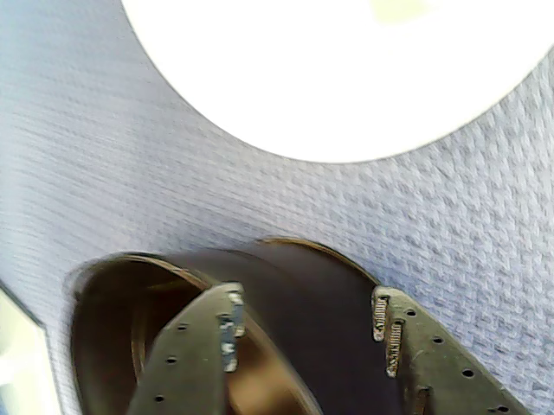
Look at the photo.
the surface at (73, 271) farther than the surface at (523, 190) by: 19cm
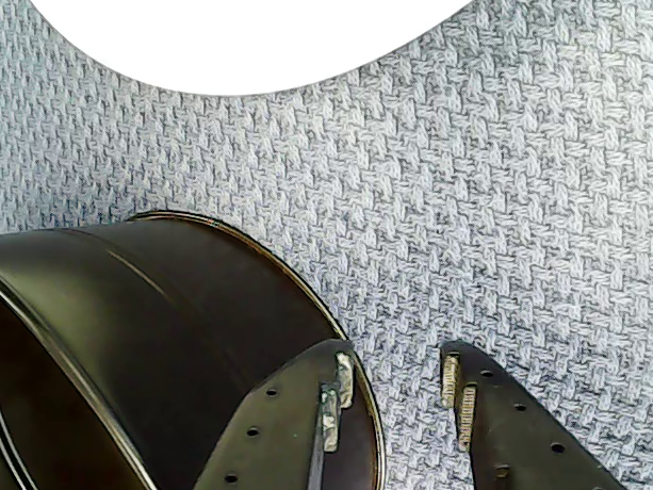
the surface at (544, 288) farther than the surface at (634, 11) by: 4cm
